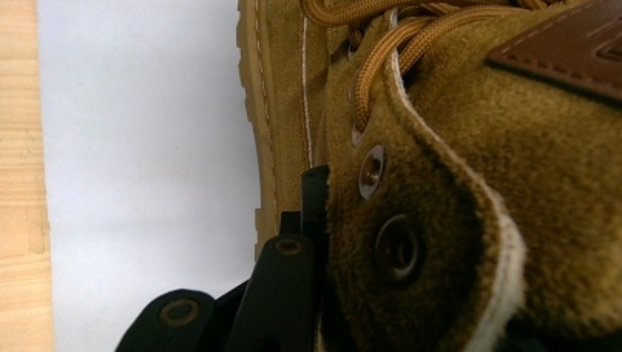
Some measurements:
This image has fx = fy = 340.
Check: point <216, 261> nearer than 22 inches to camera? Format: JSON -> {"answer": true}
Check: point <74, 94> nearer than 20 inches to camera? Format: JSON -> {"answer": true}
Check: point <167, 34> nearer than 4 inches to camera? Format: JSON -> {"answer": false}
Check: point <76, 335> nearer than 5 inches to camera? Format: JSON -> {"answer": false}
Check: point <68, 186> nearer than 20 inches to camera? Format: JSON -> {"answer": true}
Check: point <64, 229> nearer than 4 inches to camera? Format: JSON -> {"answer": false}
